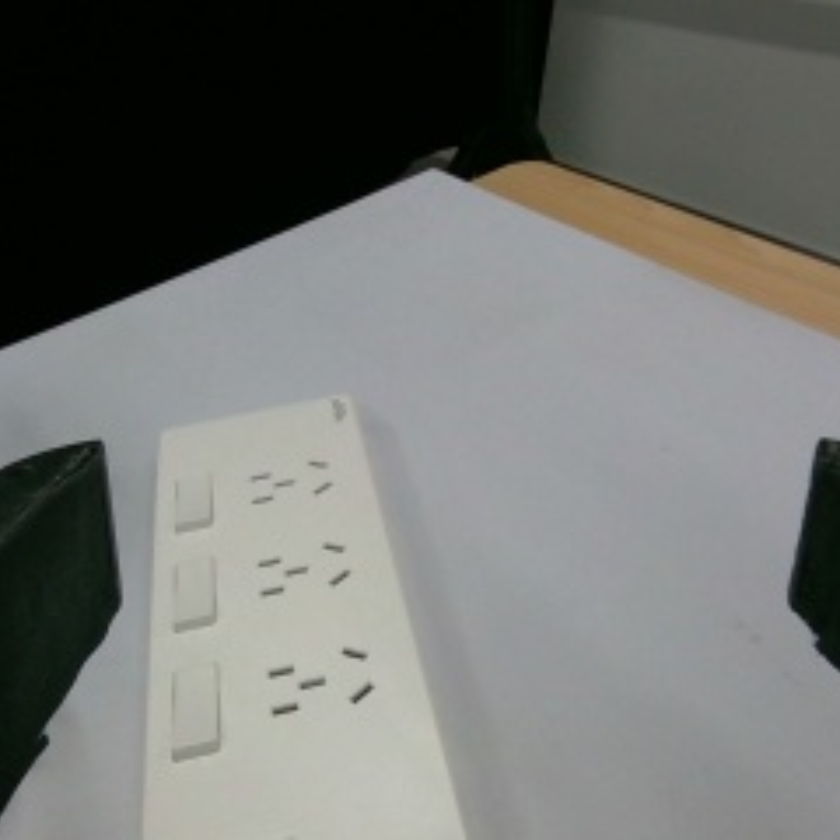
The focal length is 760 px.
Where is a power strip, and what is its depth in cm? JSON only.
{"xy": [292, 733], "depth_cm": 21.9}
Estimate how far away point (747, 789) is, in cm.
21.7
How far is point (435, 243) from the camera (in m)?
0.49
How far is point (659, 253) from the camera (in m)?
0.48
